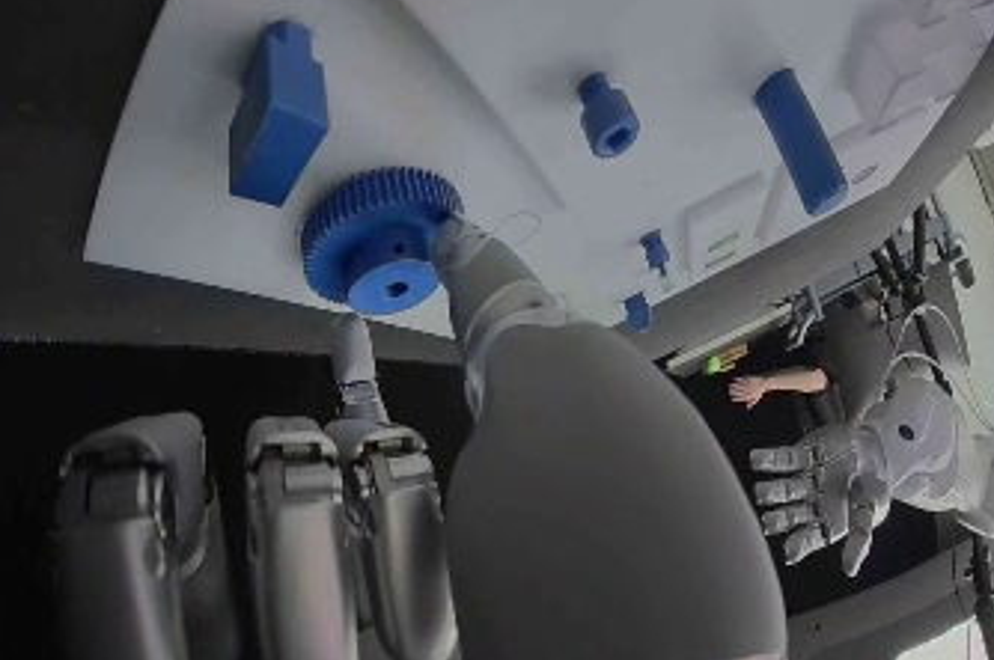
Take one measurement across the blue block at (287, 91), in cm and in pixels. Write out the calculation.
True size: about 3.1 cm
Edge pixels: (260, 203), (304, 27)
Apparent size = sqrt((304 - 260)^2 + (203 - 27)^2) = 181 px
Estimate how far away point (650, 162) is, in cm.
12.8
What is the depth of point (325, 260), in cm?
12.5
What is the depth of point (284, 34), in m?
0.064
